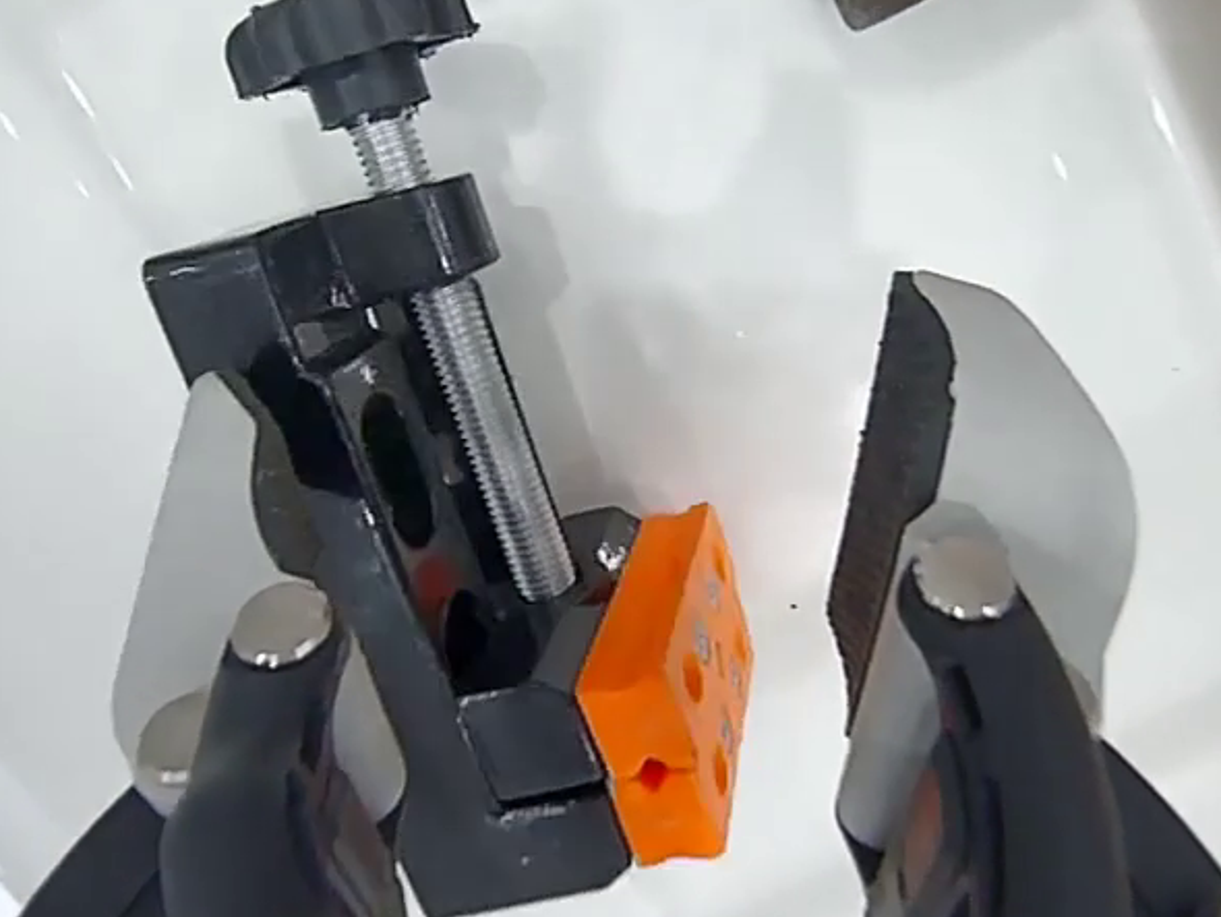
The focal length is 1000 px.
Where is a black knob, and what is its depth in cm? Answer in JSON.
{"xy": [350, 38], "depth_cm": 12.2}
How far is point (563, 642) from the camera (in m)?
0.145
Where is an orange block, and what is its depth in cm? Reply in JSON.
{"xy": [663, 690], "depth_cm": 13.3}
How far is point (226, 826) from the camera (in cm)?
7.2
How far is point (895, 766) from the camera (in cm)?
8.5
